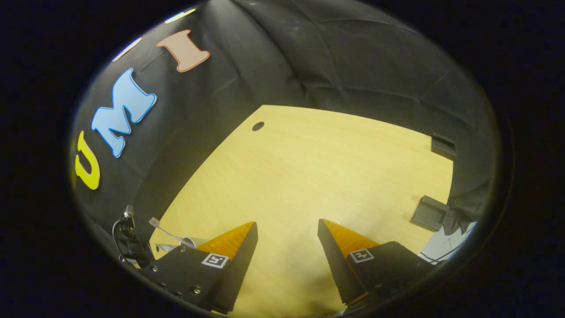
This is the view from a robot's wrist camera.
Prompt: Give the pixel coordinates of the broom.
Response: can't see any broom

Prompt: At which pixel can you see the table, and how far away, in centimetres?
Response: (318, 168), 32.0 centimetres

